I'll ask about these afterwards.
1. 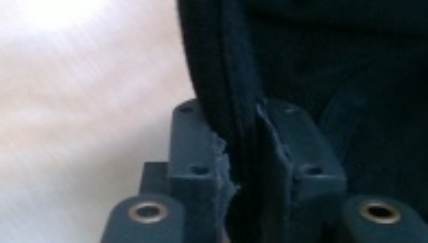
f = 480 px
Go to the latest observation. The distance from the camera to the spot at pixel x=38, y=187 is 13 centimeters.
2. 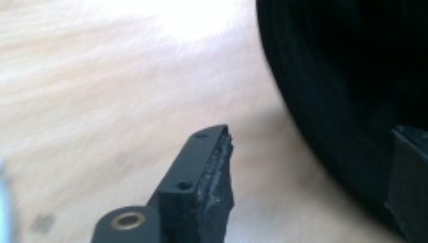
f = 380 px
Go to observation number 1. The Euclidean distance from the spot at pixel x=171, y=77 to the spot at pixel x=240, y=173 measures 8 centimeters.
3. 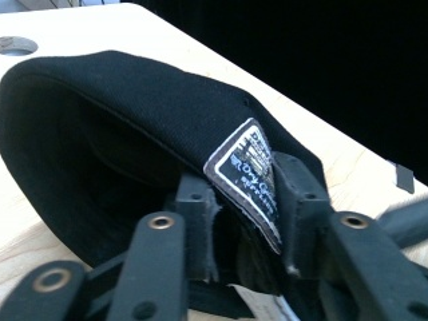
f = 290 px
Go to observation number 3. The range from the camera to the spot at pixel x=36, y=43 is 36 centimeters.
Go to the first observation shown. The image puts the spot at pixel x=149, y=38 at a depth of 17 centimeters.
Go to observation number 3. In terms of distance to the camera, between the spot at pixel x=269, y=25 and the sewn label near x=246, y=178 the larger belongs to the spot at pixel x=269, y=25.
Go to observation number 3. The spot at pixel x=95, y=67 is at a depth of 10 centimeters.
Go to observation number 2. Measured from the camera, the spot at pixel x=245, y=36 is 19 centimeters away.
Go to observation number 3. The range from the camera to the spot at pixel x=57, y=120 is 14 centimeters.
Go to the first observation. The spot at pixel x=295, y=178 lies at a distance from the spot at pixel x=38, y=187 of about 8 centimeters.
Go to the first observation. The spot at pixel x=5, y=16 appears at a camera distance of 16 centimeters.
